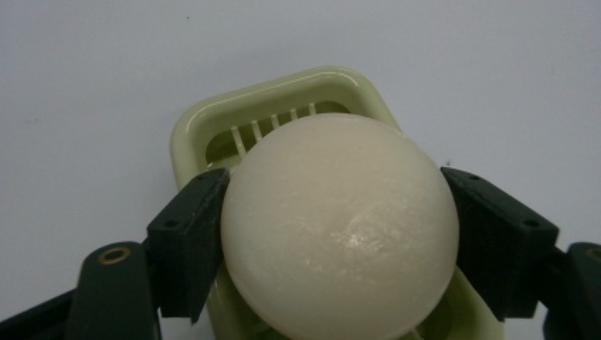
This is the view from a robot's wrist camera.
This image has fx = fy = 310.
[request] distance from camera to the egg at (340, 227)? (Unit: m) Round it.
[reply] The camera is 0.07 m from the egg at (340, 227).
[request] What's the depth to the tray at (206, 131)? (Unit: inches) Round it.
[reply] About 5 in.
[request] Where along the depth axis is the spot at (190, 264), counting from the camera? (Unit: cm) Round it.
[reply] The camera is 7 cm from the spot at (190, 264).
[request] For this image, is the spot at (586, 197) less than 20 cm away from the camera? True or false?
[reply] True.
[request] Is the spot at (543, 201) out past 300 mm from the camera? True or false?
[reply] False.
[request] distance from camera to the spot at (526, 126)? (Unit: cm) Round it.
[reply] I'd say 16 cm.
